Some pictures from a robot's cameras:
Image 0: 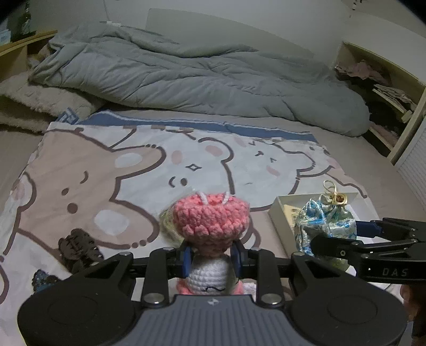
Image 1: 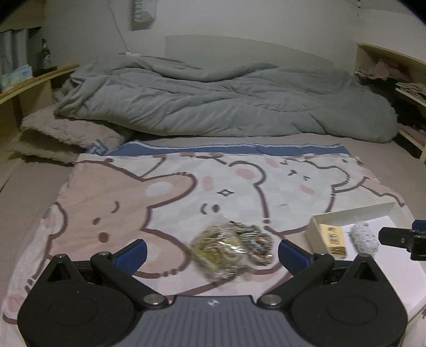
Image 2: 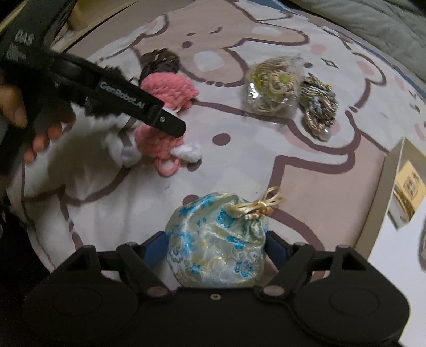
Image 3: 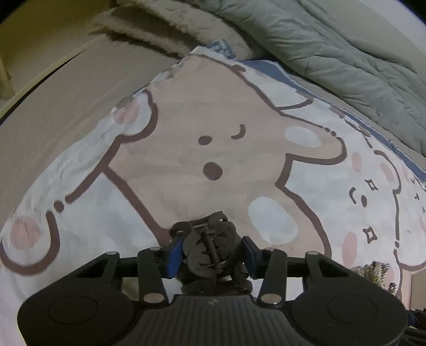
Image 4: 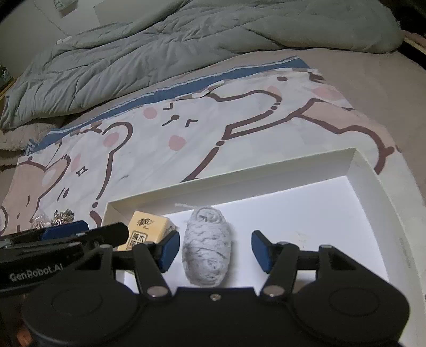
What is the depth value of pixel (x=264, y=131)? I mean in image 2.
about 22.5 centimetres
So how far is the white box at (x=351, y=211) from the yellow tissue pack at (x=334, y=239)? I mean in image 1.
about 9.4 centimetres
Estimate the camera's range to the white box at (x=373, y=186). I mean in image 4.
about 16.9 centimetres
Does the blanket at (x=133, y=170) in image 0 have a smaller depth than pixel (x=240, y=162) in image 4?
no
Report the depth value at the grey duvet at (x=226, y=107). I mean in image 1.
about 71.4 centimetres
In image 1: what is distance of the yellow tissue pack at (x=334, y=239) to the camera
about 32.6 centimetres
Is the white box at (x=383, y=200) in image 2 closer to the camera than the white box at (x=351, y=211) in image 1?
yes
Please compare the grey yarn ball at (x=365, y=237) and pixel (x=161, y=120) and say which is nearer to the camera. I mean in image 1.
the grey yarn ball at (x=365, y=237)
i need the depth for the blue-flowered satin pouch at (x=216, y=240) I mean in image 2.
about 11.8 centimetres
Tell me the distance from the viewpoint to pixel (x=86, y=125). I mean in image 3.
about 26.3 centimetres
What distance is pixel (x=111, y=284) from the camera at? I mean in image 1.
about 7.1 centimetres
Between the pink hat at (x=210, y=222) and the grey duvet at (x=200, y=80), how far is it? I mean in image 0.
about 73.5 centimetres
